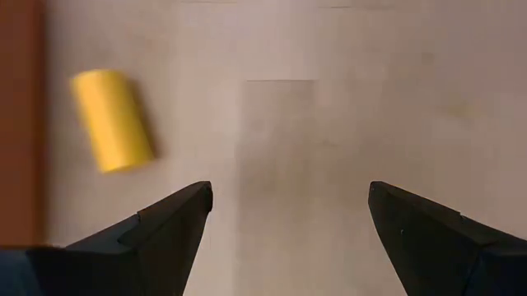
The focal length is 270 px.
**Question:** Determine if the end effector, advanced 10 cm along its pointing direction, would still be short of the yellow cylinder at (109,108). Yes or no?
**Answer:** No

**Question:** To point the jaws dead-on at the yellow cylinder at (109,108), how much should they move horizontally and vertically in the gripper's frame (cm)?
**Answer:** 10.5 left; 2.5 up

